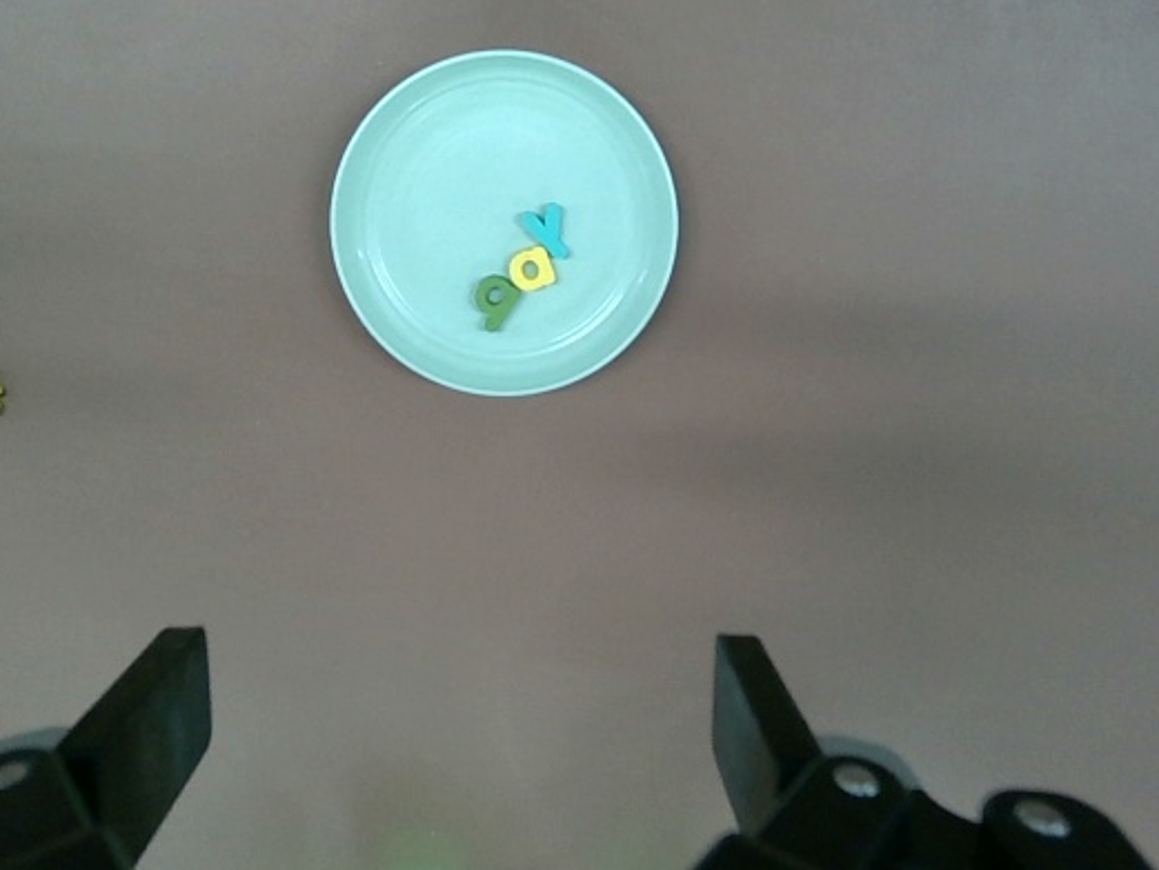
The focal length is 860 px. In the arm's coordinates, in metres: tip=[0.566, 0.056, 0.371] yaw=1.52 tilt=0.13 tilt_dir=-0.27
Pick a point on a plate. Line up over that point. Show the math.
Plate: at (492, 136)
Spot straight below the gripper: (518, 292)
Error right in the image ≈ -0.014 m
Error up in the image ≈ 0.092 m
Image right, in the arm's axes = (cos(yaw), sin(yaw)) = (cos(1.52), sin(1.52)) = (0.051, 0.999)
Image up, in the arm's axes = (-sin(yaw), cos(yaw)) = (-0.999, 0.051)
Move = error right × image right + error up × image up = -0.014 × (0.051, 0.999) + 0.092 × (-0.999, 0.051) = (-0.093, -0.009) m
Target = tip + move = (0.566, 0.056) + (-0.093, -0.009) = (0.473, 0.047) m
Length of the move = √((-0.093)² + (-0.009)²) = 0.093 m
Lined up before moving (within 0.02 m)? 0.093 ≥ 0.02, so no
